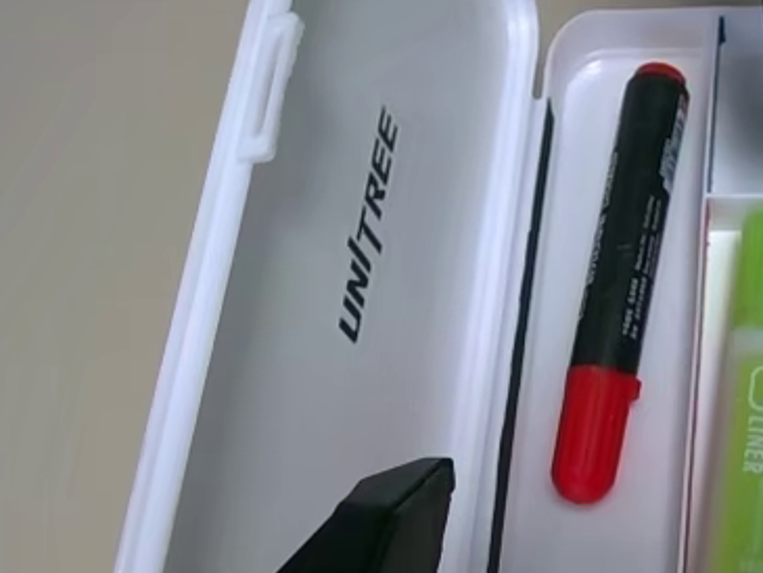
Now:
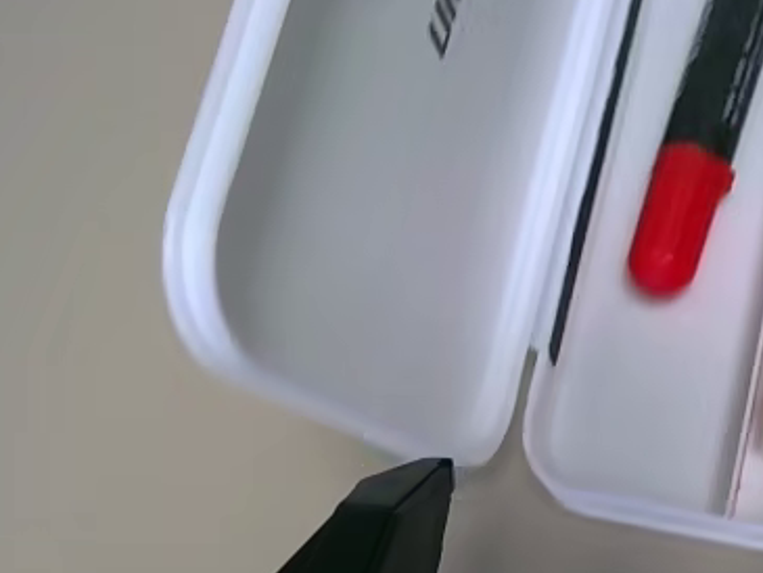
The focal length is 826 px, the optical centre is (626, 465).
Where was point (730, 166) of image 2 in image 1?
[635, 376]
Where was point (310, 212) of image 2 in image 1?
[244, 531]
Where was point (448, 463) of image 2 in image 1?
on the gripper
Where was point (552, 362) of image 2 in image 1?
out of view
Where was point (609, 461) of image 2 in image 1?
out of view
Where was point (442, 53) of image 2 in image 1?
[354, 339]
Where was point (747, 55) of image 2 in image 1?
[638, 274]
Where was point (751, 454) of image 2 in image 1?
out of view
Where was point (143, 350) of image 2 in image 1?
out of view
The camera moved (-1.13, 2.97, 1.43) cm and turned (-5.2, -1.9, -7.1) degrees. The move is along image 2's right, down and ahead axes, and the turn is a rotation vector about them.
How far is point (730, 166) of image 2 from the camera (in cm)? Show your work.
In image 1: (635, 376)
Lens distortion: small
Without the rotation = (635, 376) rotated by (5.2, 1.9, 7.1) degrees = (678, 303)
Parallax in y = 303 - 166 = 137 px
Pixels from centre = 303 - 465 = -162 px
Depth = (focal length * move down - pixels from centre * move ahead) / parallax = (826 * 2.97 - (-162) * 1.43) / 137 = (2453.22 - (-231.66)) / 137 = 2684.88 / 137 = 19.6 cm
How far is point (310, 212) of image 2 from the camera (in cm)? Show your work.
In image 1: (244, 531)
Lens distortion: small
Without the rotation = (244, 531) rotated by (5.2, 1.9, 7.1) degrees = (276, 410)
Parallax in y = 410 - 212 = 198 px
Pixels from centre = 410 - 465 = -55 px
Depth = (focal length * move down - pixels from centre * move ahead) / parallax = (826 * 2.97 - (-55) * 1.43) / 198 = (2453.22 - (-78.65)) / 198 = 2531.87 / 198 = 12.8 cm
